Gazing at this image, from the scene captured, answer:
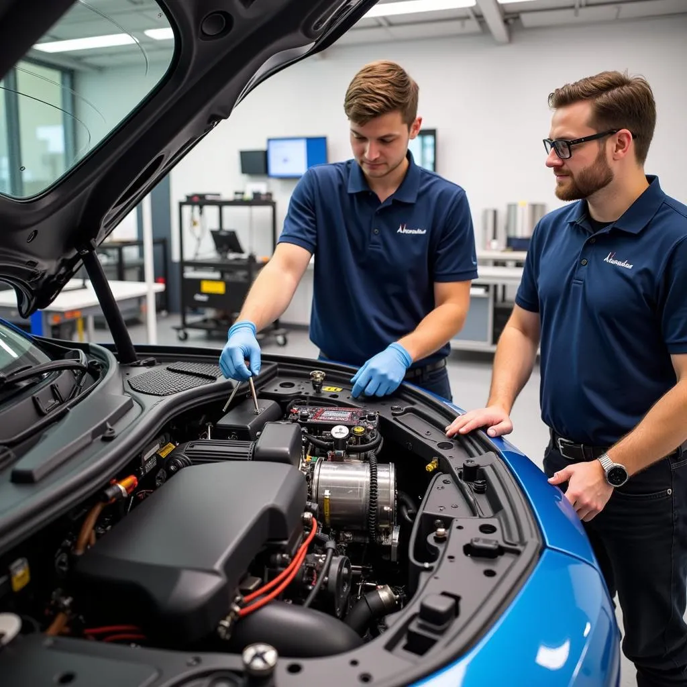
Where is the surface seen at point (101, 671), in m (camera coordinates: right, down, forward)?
(-0.29, 0.39, 0.71)

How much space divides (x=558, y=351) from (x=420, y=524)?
0.75 metres

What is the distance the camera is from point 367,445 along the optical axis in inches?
55.1

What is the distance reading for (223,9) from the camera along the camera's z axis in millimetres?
1161

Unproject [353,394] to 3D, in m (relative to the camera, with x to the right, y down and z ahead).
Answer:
(0.03, 0.14, 1.64)

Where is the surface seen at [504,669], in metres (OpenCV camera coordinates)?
(0.20, 0.41, 0.75)

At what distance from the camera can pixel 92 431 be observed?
3.48 feet

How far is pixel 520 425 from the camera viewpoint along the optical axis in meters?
4.04

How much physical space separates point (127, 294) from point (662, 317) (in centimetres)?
386

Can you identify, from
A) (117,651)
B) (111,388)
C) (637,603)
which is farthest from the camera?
(637,603)

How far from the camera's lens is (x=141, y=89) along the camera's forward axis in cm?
131

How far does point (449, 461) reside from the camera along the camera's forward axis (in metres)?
1.29

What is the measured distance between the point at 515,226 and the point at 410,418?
16.9 ft

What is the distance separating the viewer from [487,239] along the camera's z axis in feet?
21.1

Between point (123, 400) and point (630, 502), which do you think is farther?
point (630, 502)

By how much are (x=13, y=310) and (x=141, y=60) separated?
416cm

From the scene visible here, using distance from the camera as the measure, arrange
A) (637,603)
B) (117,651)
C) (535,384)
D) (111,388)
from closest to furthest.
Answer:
(117,651)
(111,388)
(637,603)
(535,384)

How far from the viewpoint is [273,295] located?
2049 mm

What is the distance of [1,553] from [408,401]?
107cm

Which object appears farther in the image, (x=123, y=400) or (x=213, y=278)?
(x=213, y=278)

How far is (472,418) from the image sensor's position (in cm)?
141

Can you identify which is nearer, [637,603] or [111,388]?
[111,388]

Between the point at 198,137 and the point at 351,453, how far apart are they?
0.88 metres
